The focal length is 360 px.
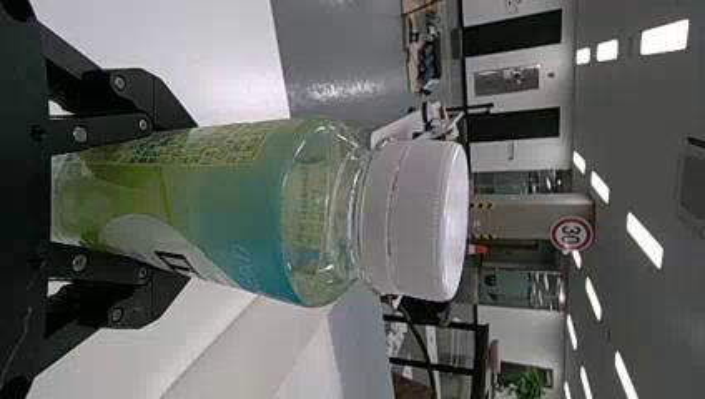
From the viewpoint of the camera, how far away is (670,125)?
376.2 centimetres

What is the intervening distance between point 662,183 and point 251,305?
5.091m

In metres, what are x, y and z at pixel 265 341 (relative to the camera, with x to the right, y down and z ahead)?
(-0.072, 0.119, 0.296)

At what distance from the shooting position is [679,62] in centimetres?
359.5

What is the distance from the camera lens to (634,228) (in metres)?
4.725

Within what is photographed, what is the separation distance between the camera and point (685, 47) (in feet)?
11.414

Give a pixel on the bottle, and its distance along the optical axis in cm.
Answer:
(250,206), 9.6 cm

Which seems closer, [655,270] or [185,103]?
[185,103]

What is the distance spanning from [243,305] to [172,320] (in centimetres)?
8.3

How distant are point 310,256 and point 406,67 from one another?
4714 millimetres

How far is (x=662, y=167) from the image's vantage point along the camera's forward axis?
156.42 inches

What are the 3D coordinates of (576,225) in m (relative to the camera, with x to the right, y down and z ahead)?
(2.708, 0.329, 4.337)

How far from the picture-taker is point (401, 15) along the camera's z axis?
4.263 m

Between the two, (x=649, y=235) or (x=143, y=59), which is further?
(x=649, y=235)

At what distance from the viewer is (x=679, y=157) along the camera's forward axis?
358.0cm

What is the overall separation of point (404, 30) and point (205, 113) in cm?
447.3

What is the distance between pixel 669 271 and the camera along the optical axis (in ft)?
12.746

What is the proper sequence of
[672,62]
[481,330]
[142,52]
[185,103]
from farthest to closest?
[672,62], [481,330], [185,103], [142,52]
